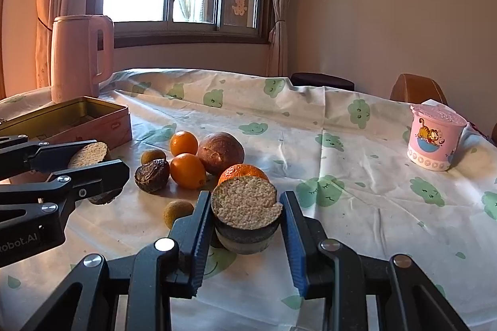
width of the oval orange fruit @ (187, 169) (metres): 0.035
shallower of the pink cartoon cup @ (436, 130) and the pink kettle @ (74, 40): pink cartoon cup
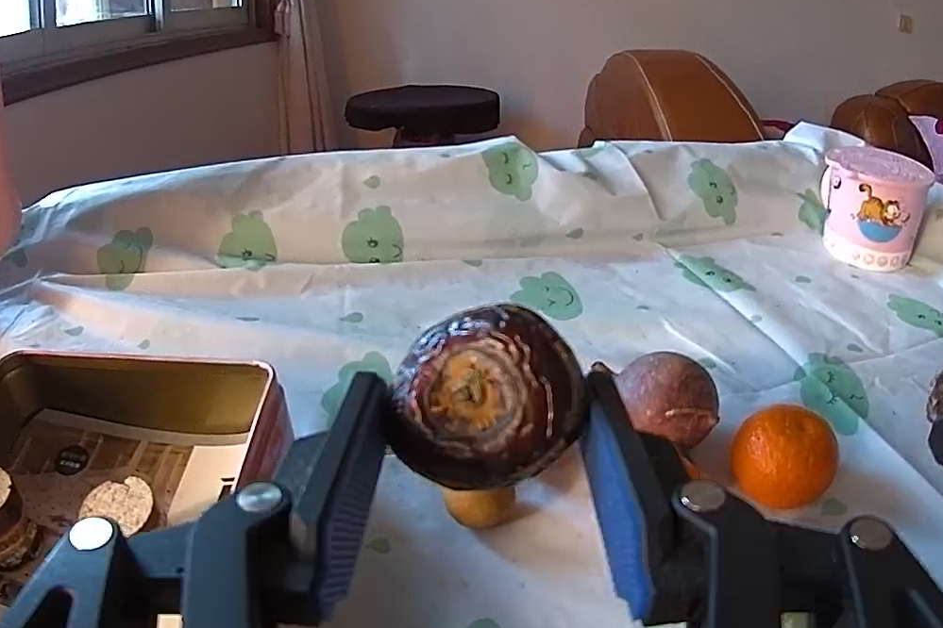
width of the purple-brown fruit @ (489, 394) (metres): 0.039
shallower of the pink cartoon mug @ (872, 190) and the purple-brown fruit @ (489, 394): purple-brown fruit
